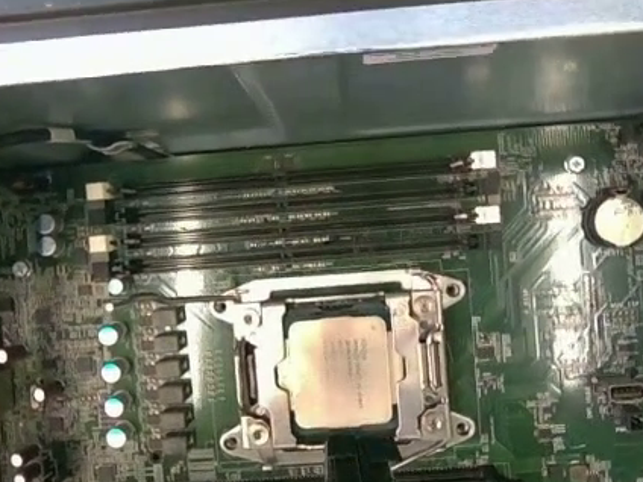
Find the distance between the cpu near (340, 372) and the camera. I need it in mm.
238
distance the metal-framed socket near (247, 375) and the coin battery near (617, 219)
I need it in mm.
159
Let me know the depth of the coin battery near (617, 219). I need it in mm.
235
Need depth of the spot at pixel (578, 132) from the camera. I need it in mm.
241
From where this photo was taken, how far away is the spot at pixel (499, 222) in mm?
227
